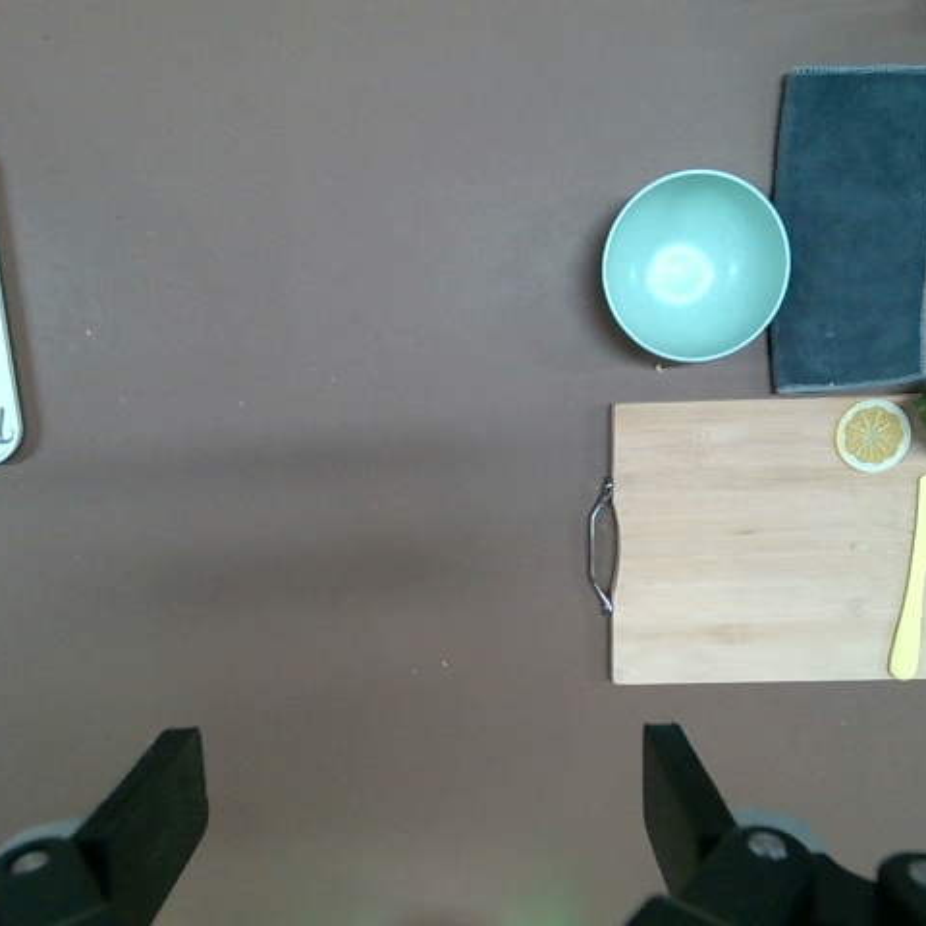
If the robot was trying to centre the wooden cutting board seen at 764,550, did its aim overshoot to the right?
A) no B) yes
A
Is a leftward sweep from the image centre the one that risks meeting the lemon slice seen at 876,429?
A) no B) yes
A
